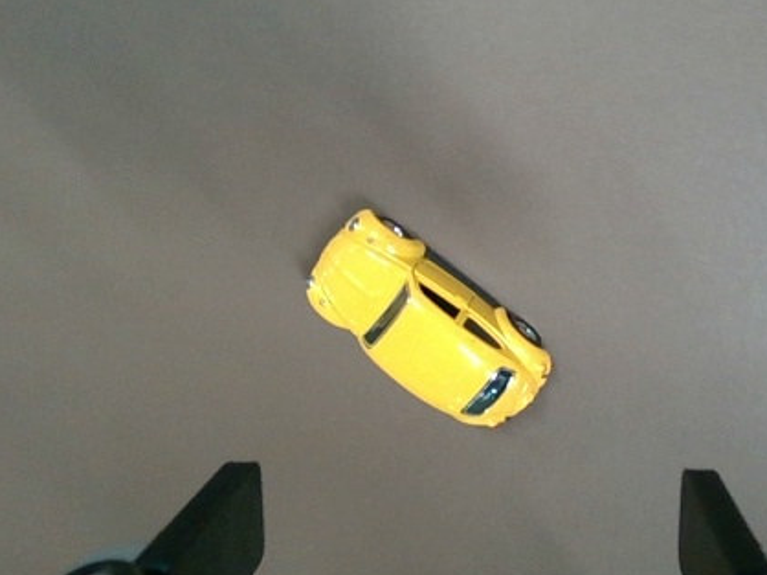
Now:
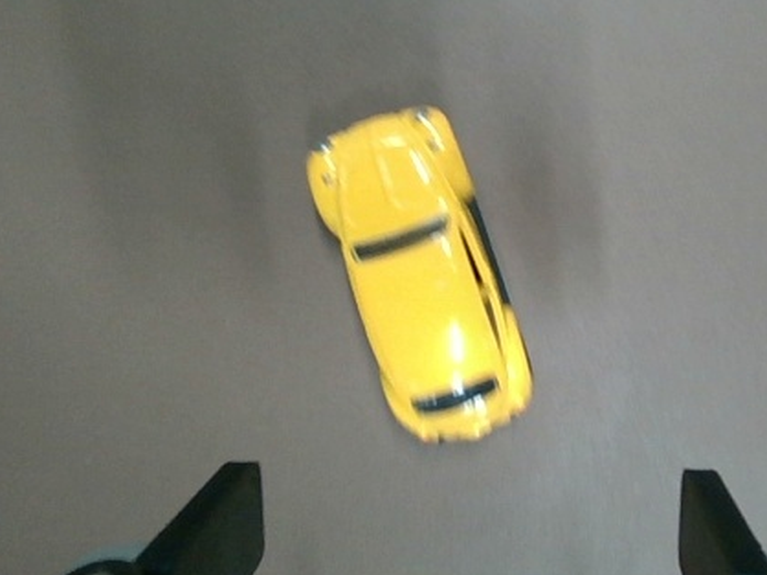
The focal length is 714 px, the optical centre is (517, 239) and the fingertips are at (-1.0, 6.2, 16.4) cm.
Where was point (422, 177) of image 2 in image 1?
[381, 262]
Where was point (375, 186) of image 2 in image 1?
[352, 291]
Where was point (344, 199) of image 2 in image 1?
[339, 309]
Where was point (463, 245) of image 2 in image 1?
[427, 295]
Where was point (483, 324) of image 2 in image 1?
[472, 341]
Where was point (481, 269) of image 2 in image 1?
[452, 299]
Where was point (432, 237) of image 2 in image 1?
[405, 302]
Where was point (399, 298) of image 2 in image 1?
[404, 353]
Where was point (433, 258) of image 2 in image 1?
[412, 315]
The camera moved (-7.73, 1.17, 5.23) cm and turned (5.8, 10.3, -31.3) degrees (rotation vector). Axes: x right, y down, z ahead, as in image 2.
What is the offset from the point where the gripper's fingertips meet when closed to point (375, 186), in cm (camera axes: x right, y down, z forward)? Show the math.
Same point in image 1: (352, 291)
Lens distortion: small
Corrected for the turn = (352, 291) rotated by (-5.8, -10.3, 31.3) degrees = (191, 230)
Disparity in x = 191 - 375 = -184 px
Pixels from centre = 191 - 517 = -326 px
Depth = (focal length × move right - pixels from centre × move ahead) / disparity = (714 × (-7.73) - (-326) × 5.23) / (-184) = (-5519.22 - (-1704.98)) / (-184) = -3814.24 / (-184) = 20.7 cm
Right of the camera = (x - centre x) × depth / focal length = (375 - 517) × 20.7 / 714 = -4.1 cm
Down from the camera = (y - centre y) × depth / focal length = (186 - 239) × 20.7 / 714 = -1.5 cm
Offset = (right, down, depth) - fingertips = (-4.1, -1.5, 20.7) - (-1.0, 6.2, 16.4) = (-3.1, -7.7, 4.3) cm
Is that point where the fingertips would close? no
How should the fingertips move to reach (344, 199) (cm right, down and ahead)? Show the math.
Same point in image 1: (339, 309)
Lens distortion: small
Corrected for the turn = (339, 309) rotated by (-5.8, -10.3, 31.3) degrees = (167, 239)
Disparity in x = 167 - 344 = -177 px
Pixels from centre = 167 - 517 = -350 px
Depth = (focal length × move right - pixels from centre × move ahead) / disparity = (714 × (-7.73) - (-350) × 5.23) / (-177) = (-5519.22 - (-1830.5)) / (-177) = -3688.72 / (-177) = 20.8 cm
Right of the camera = (x - centre x) × depth / focal length = (344 - 517) × 20.8 / 714 = -5.0 cm
Down from the camera = (y - centre y) × depth / focal length = (199 - 239) × 20.8 / 714 = -1.2 cm
Offset = (right, down, depth) - fingertips = (-5.0, -1.2, 20.8) - (-1.0, 6.2, 16.4) = (-4.0, -7.4, 4.4) cm
Is that point where the fingertips would close? no
